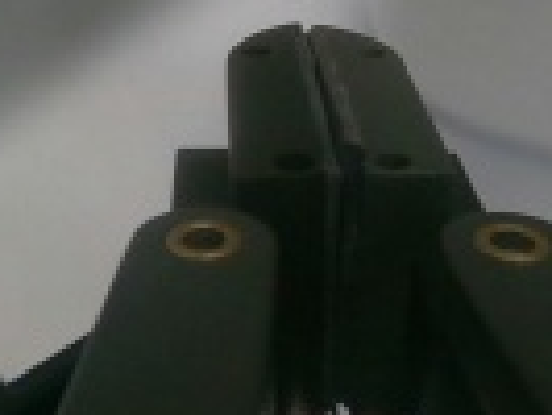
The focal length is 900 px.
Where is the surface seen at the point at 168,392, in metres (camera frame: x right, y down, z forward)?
(-0.007, 0.013, 0.063)

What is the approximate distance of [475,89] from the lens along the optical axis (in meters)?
0.15

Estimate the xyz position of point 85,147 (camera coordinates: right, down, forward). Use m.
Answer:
(-0.032, -0.010, 0.149)

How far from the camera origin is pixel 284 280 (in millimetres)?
88

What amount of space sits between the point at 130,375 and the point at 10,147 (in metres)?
0.09

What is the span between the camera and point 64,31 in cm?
15.7

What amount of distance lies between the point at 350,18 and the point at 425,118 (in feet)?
0.23

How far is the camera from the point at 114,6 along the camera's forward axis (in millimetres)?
160

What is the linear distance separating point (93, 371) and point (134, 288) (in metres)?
0.01

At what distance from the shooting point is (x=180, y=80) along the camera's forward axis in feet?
0.51

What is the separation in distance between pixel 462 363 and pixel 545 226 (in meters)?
0.02

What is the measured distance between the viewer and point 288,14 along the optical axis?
6.36 inches

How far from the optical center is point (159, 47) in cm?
15.7

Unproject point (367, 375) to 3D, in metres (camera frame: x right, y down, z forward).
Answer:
(0.009, 0.016, 0.089)

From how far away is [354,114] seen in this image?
0.10 metres

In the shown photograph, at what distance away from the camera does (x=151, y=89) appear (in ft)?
0.51
